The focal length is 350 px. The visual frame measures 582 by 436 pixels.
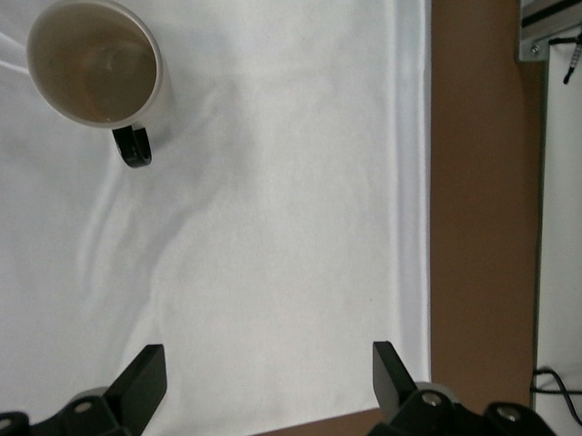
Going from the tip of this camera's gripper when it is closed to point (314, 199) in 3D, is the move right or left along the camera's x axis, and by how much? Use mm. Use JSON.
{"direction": "right", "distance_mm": 35}

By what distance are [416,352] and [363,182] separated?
0.239m

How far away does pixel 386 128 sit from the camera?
402mm

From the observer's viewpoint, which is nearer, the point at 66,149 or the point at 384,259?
the point at 66,149

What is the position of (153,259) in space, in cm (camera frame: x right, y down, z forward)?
(-14.9, 4.3, 37.5)

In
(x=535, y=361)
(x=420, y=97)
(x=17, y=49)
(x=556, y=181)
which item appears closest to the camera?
(x=17, y=49)

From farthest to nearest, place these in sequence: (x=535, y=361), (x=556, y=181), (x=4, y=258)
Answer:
(x=535, y=361) → (x=556, y=181) → (x=4, y=258)

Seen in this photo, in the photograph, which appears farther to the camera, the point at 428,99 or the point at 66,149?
the point at 428,99

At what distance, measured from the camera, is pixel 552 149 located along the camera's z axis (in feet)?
1.486

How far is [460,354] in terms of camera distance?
47.7cm

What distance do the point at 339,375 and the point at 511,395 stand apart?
0.892 feet

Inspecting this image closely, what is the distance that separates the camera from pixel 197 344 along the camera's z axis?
0.400m

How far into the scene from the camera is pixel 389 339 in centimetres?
44.8

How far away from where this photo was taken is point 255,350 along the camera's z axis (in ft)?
1.362

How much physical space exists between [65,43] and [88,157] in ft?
0.337

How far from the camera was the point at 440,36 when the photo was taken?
39.9cm

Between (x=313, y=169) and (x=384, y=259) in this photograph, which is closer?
(x=313, y=169)

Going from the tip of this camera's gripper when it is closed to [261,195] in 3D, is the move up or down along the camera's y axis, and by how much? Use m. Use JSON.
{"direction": "up", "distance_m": 0.086}

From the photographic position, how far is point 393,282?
43.6cm

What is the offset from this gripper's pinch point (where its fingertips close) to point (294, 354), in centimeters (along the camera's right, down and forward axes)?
(1.2, 10.5, 26.2)

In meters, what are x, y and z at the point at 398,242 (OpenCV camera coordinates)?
(0.128, 0.028, 0.428)

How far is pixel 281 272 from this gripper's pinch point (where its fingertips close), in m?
0.242

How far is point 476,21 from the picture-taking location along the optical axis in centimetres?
40.5

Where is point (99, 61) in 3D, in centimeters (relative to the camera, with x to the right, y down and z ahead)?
(-18.3, -15.0, 33.0)

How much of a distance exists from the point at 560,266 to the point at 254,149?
1.484 feet

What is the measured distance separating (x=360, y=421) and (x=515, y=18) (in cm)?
53.7

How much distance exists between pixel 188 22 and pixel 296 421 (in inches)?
18.56
